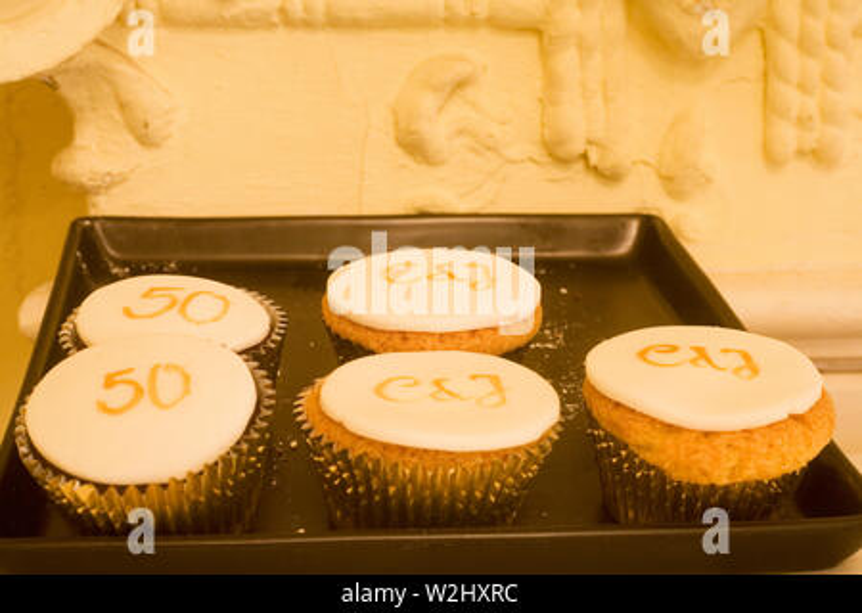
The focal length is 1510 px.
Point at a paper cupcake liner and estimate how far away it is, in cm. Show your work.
Position in the image: (175, 497)
Endpoints: (50, 499), (267, 470)
Span in pixels = sqrt((267 - 50)^2 + (499 - 470)^2) = 219 px
True span: about 6.0 cm
Distance = focal length * true span / span in pixels = 1510 * 6.0 / 219 = 41.4 cm
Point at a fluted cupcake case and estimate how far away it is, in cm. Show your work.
Position in the image: (420, 481)
Endpoints: (318, 472), (525, 489)
Span in pixels = sqrt((525 - 318)^2 + (489 - 472)^2) = 208 px
True span: about 5.9 cm
Distance = focal length * true span / span in pixels = 1510 * 5.9 / 208 = 42.8 cm
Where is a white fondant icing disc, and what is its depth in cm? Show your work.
Position in the image: (441, 401)
Endpoints: (320, 393), (558, 408)
Span in pixels = sqrt((558 - 320)^2 + (408 - 393)^2) = 238 px
True span: about 6.8 cm
Distance = focal length * true span / span in pixels = 1510 * 6.8 / 238 = 43.1 cm
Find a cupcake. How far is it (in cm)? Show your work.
Position in the image: (428, 437)
Endpoints: (309, 445), (558, 428)
Span in pixels = sqrt((558 - 309)^2 + (445 - 428)^2) = 250 px
True span: about 7.1 cm
Distance = focal length * true span / span in pixels = 1510 * 7.1 / 250 = 42.9 cm
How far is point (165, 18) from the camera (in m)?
0.540
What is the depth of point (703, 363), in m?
0.446
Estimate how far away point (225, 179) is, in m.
0.576
